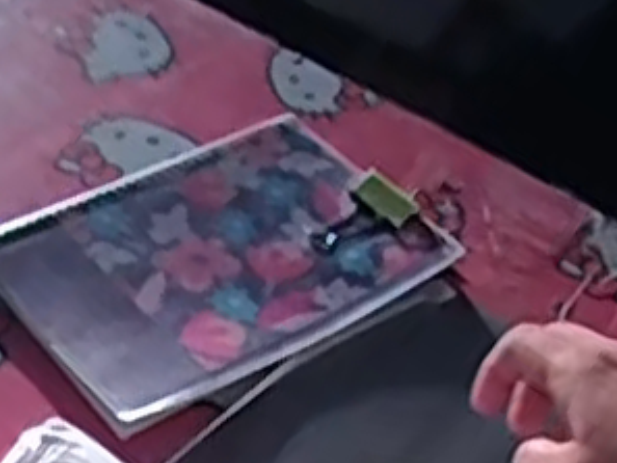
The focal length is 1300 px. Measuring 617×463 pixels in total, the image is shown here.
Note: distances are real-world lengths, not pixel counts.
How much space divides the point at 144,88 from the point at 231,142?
0.089 meters

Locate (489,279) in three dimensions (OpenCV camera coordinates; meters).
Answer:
(0.100, 0.026, 0.724)

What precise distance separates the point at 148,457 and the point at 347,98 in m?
0.316

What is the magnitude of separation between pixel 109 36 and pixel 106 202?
184 mm

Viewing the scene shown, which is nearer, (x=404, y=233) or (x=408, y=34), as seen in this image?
(x=404, y=233)

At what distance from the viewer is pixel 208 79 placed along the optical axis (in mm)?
846

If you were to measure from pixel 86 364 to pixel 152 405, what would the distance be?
41 mm

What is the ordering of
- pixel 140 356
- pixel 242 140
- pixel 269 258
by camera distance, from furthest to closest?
1. pixel 242 140
2. pixel 269 258
3. pixel 140 356

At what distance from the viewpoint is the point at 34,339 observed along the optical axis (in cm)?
65.2

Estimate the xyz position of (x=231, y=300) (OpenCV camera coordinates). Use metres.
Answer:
(-0.040, 0.035, 0.680)

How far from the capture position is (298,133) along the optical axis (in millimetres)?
790

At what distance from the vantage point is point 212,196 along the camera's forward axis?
2.439 feet

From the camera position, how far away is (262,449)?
0.633 metres

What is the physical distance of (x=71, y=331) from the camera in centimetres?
65.1

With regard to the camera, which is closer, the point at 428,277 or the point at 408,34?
the point at 428,277

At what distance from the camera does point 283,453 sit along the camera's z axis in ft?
2.077

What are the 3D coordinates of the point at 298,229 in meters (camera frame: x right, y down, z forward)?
(-0.006, -0.001, 0.724)

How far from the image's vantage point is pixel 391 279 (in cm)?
70.0

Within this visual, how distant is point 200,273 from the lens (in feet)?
2.271

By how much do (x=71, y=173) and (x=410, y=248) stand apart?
0.668ft

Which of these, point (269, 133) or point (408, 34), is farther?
point (408, 34)

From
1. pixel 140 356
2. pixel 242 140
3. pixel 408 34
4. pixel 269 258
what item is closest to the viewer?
pixel 140 356

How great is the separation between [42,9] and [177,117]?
0.149 m
